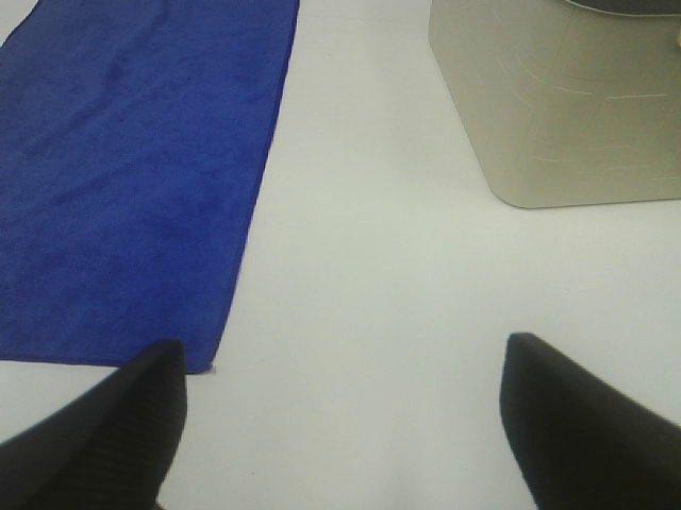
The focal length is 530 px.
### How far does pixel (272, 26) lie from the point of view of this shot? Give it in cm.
66.0 centimetres

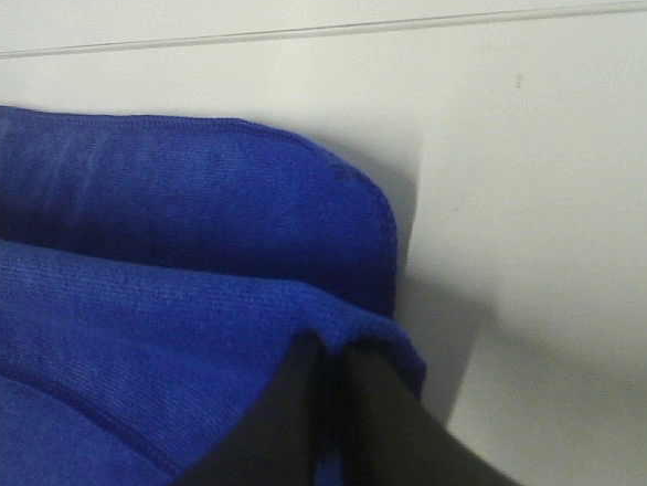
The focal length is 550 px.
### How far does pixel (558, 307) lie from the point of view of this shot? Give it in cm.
15.0 centimetres

